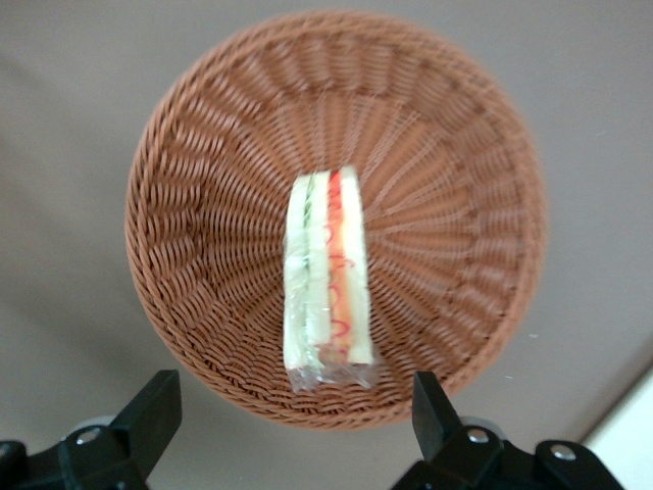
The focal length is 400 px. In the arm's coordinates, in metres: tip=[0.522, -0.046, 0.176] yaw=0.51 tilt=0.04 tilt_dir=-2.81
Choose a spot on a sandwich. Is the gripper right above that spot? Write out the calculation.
Sandwich: at (327, 281)
Going straight down, the gripper lands at: (310, 331)
Gap right in the image ~ 0.008 m
Gap up in the image ~ 0.023 m
Image right, in the arm's axes = (cos(yaw), sin(yaw)) = (cos(0.51), sin(0.51)) = (0.873, 0.488)
Image up, in the arm's axes = (-sin(yaw), cos(yaw)) = (-0.488, 0.873)
Move = gap right * image right + gap up * image up = 0.008 * (0.873, 0.488) + 0.023 * (-0.488, 0.873) = (-0.004, 0.024) m
Goal = tip + move = (0.522, -0.046) + (-0.004, 0.024) = (0.518, -0.022) m
Distance to move = sqrt((-0.004)**2 + 0.024**2) = 0.024 m
Lined up (within 0.02 m)? 0.024 >= 0.02, so no
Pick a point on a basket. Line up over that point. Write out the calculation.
Basket: at (205, 153)
Going straight down, the gripper lands at: (310, 331)
Gap right in the image ~ -0.086 m
Gap up in the image ~ 0.103 m
Image right, in the arm's axes = (cos(yaw), sin(yaw)) = (cos(0.51), sin(0.51)) = (0.873, 0.488)
Image up, in the arm's axes = (-sin(yaw), cos(yaw)) = (-0.488, 0.873)
Move = gap right * image right + gap up * image up = -0.086 * (0.873, 0.488) + 0.103 * (-0.488, 0.873) = (-0.125, 0.048) m
Goal = tip + move = (0.522, -0.046) + (-0.125, 0.048) = (0.397, 0.002) m
Distance to move = sqrt((-0.125)**2 + 0.048**2) = 0.134 m
Lined up already (within 0.02 m)? 0.134 >= 0.02, so no
